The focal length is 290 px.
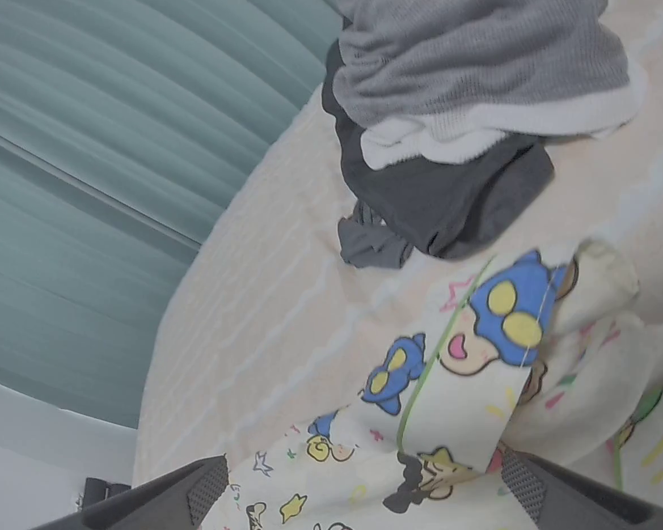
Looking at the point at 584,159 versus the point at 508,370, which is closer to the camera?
the point at 508,370

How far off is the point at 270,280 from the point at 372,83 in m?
0.260

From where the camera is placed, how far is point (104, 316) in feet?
4.533

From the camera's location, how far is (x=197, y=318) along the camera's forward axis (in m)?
0.651

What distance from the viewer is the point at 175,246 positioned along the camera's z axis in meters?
1.337

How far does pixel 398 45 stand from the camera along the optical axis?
205 mm

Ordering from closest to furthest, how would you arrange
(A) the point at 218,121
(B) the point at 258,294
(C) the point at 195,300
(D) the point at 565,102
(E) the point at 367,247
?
(D) the point at 565,102, (E) the point at 367,247, (B) the point at 258,294, (C) the point at 195,300, (A) the point at 218,121

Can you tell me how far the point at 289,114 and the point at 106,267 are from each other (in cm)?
112.1

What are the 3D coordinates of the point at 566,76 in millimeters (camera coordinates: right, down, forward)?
(129, -115, 125)

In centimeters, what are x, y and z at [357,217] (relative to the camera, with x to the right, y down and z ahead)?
(2.3, -4.4, 27.4)

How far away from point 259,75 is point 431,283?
1276 mm

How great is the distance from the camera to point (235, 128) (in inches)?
46.58

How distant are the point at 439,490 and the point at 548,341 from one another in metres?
0.077

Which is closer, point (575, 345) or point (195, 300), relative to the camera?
point (575, 345)

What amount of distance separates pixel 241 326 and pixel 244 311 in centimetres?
2.4

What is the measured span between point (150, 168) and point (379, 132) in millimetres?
1239

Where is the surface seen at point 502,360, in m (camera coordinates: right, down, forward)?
(0.058, 0.031, 0.086)

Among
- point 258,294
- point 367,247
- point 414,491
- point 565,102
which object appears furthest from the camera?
point 258,294

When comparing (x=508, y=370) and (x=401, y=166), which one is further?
(x=401, y=166)

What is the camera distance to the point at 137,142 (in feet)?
3.558

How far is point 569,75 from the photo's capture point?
123 millimetres

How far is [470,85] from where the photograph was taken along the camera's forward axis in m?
0.173

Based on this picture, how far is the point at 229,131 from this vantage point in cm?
118.3
